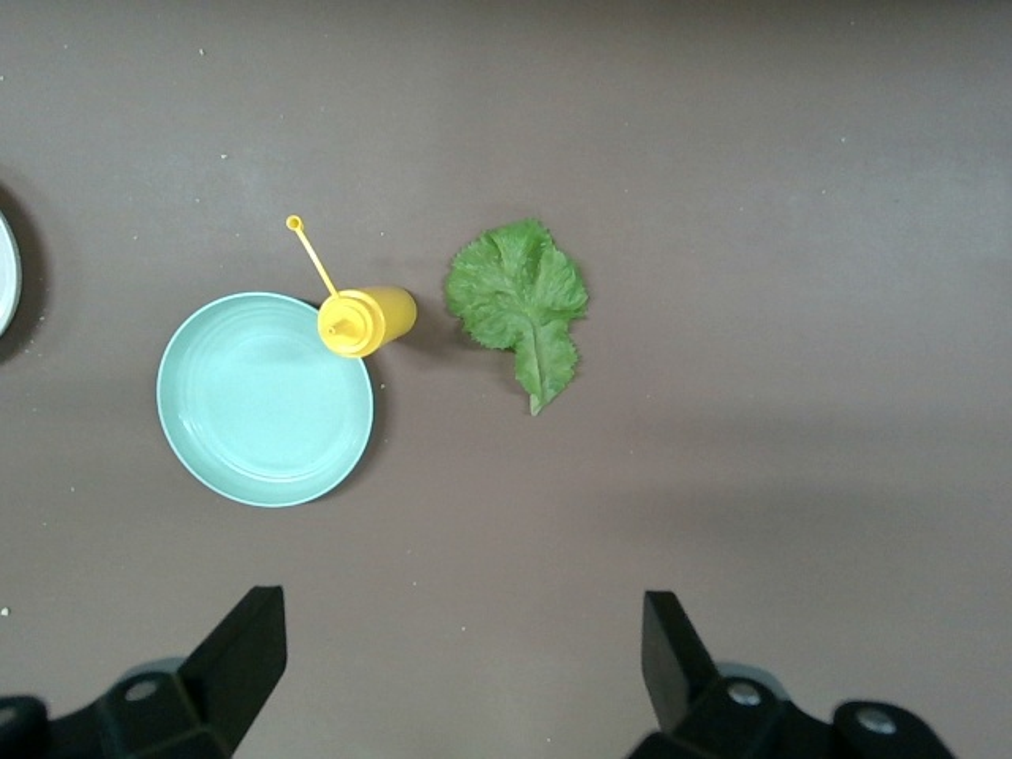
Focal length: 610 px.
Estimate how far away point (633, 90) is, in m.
0.523
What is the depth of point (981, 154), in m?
0.524
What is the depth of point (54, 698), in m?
0.636
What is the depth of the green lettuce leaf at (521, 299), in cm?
54.5
